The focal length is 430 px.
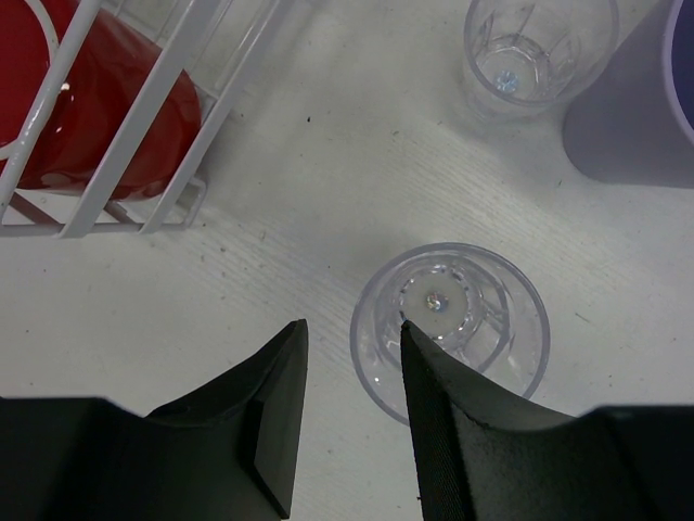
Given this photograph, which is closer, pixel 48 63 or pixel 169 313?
pixel 48 63

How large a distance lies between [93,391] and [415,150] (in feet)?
0.918

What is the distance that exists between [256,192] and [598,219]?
211 millimetres

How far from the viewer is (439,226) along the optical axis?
0.864 ft

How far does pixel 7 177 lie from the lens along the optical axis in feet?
0.475

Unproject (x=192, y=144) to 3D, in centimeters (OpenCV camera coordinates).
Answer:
(-8.5, -6.3, 22.0)

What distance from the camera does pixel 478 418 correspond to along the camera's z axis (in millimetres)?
66

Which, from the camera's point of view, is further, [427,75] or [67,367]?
[67,367]

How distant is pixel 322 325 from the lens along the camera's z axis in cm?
27.9

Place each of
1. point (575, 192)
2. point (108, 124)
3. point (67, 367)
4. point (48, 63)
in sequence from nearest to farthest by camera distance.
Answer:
1. point (48, 63)
2. point (108, 124)
3. point (575, 192)
4. point (67, 367)

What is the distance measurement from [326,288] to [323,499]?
0.480 feet

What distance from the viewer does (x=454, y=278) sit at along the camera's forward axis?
26.5cm

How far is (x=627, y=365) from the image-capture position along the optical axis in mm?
257

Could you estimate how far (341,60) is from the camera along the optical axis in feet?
0.858

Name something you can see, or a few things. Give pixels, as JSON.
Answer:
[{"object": "upright clear cup", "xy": [466, 320]}]

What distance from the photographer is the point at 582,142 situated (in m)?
0.220

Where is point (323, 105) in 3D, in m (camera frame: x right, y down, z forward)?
(-0.020, -0.101, 0.265)

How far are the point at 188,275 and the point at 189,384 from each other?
76 mm
